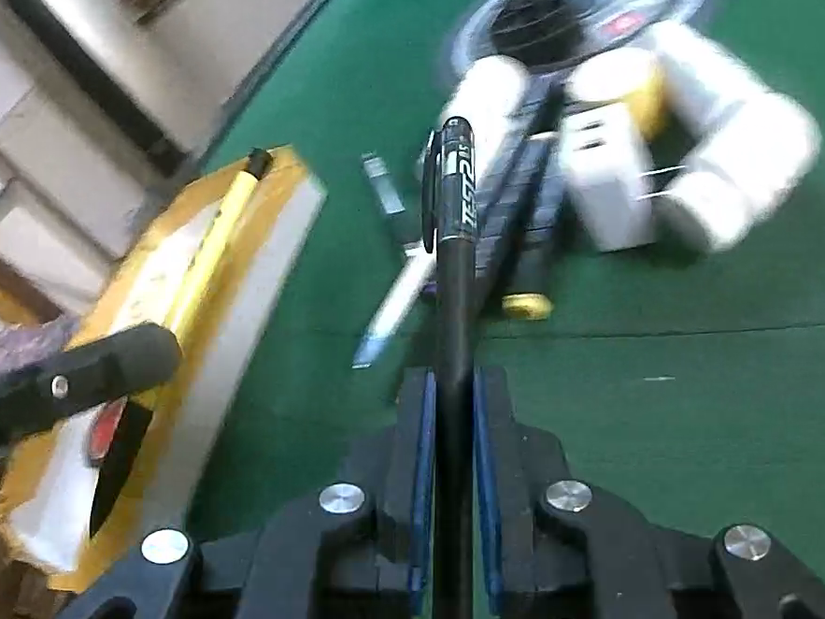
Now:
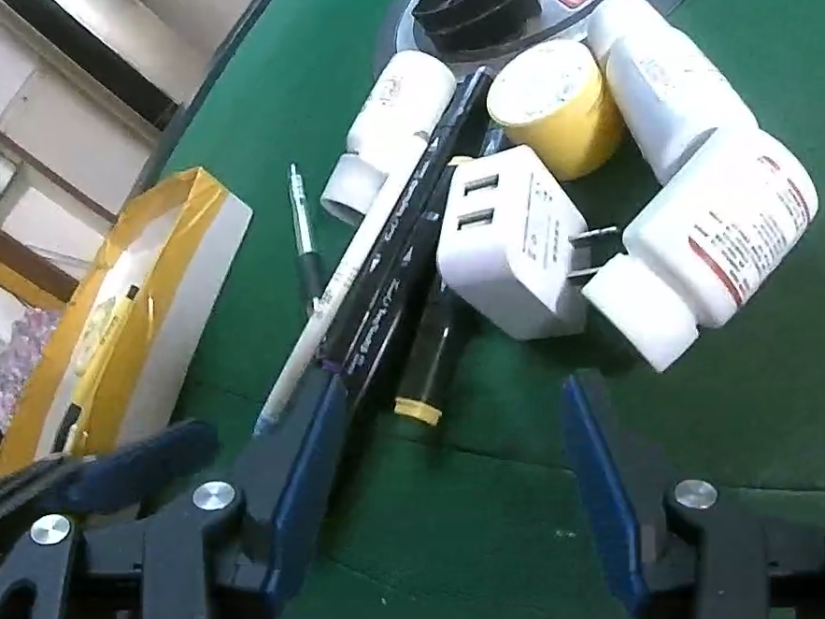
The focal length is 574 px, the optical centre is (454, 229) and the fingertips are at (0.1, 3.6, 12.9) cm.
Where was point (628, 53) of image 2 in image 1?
[672, 59]
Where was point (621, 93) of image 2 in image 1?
[668, 86]
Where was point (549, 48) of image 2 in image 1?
[616, 52]
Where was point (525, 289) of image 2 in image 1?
[623, 196]
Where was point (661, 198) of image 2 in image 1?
[704, 143]
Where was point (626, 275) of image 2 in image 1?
[701, 182]
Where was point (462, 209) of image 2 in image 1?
[576, 141]
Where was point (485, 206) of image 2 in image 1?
[596, 138]
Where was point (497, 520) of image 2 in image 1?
[601, 380]
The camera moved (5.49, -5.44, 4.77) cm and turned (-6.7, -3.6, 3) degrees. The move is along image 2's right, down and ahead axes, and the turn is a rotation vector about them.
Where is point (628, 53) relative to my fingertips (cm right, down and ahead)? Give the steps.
In image 1: (672, 59)
Lens distortion: too large to triangulate
Depth ~ 17.3 cm
Right of the camera ~ 5.6 cm
Down from the camera ~ -5.7 cm
Offset = (right, down, depth) - fingertips = (5.6, -5.7, 17.3) - (0.1, 3.6, 12.9) = (5.5, -9.3, 4.4) cm
If I closed now, would that point be between the fingertips? no
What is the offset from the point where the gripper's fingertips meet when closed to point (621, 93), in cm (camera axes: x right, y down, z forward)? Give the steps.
In image 1: (668, 86)
Lens distortion: too large to triangulate
Depth ~ 17.5 cm
Right of the camera ~ 5.4 cm
Down from the camera ~ -4.3 cm
Offset = (right, down, depth) - fingertips = (5.4, -4.3, 17.5) - (0.1, 3.6, 12.9) = (5.3, -7.9, 4.6) cm
If I closed now, would that point be between the fingertips? no
